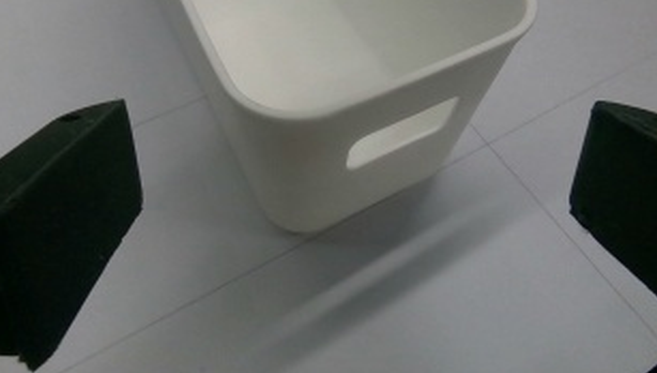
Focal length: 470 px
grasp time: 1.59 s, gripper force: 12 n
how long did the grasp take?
the grasp took 1.59 s.
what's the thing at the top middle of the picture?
a white plastic bin
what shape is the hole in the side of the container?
it's a long rectangle with rounded corners.
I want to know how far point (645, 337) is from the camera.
roughly 18.5 centimetres
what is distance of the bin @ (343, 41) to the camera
roughly 25.0 centimetres
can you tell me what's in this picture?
a white plastic bin with a handle cutout sits on a pale surface marked with thin lines, with two dark gripper fingers on either side.
